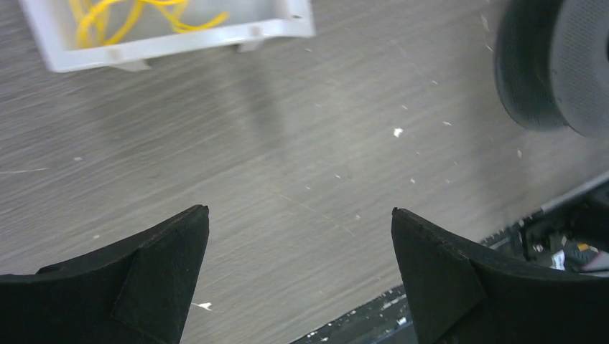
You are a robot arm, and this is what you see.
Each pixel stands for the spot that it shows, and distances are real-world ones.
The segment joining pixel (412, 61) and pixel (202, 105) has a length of 22 cm.
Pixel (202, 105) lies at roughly 28 cm from the camera.
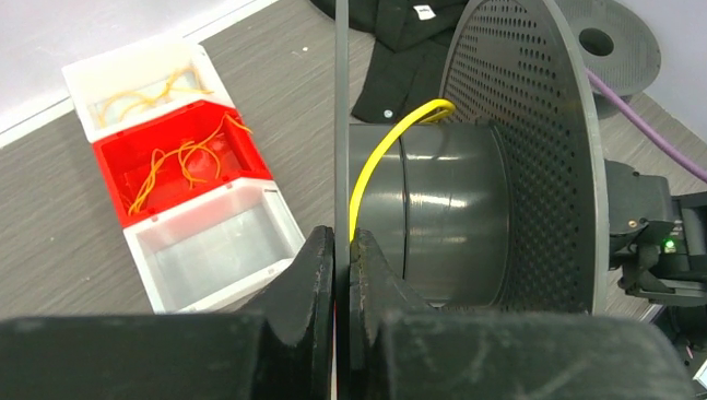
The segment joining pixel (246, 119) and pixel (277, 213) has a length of 17 cm.
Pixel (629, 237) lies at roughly 33 cm from the camera.
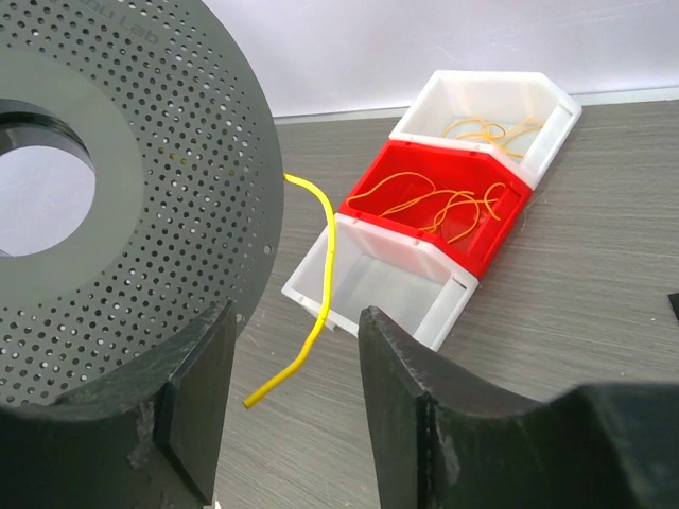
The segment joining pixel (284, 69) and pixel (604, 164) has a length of 53 cm.
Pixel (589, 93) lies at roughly 59 cm from the camera.
